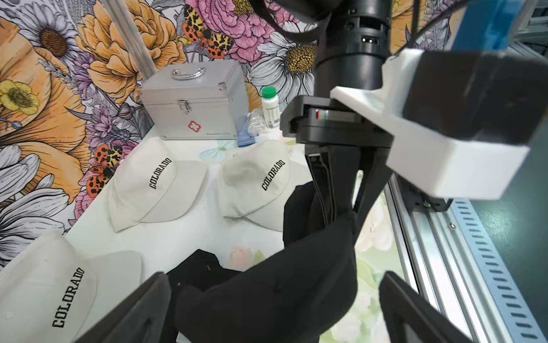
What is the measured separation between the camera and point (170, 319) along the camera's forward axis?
1.005 ft

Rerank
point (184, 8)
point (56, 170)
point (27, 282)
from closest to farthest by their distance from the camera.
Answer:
1. point (27, 282)
2. point (56, 170)
3. point (184, 8)

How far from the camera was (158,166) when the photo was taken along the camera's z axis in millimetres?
530

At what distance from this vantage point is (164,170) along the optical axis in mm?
531

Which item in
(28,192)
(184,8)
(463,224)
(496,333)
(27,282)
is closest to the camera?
(496,333)

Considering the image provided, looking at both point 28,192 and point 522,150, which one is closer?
point 522,150

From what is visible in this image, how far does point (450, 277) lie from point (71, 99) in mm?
852

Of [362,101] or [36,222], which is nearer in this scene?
[362,101]

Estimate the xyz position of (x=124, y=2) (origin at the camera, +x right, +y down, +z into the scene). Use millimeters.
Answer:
(-431, -457, 614)

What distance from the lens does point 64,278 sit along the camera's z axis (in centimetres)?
36.3

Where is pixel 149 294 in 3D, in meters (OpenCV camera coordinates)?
(-0.046, 0.043, 0.084)

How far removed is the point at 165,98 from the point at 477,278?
73.7 centimetres

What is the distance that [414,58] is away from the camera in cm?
8.6

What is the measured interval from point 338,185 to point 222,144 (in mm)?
530

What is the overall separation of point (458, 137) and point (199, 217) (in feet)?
1.58

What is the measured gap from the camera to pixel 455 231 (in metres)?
0.39

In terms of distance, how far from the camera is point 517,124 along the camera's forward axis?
2.89 inches

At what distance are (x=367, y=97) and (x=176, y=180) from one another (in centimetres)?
51.3

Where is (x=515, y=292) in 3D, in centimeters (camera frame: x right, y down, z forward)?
(35.9, 16.7, 32.9)

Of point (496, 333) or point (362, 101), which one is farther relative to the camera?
point (496, 333)

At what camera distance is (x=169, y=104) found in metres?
0.59

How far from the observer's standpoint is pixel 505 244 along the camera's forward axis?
37.0cm

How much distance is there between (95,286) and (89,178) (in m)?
0.29
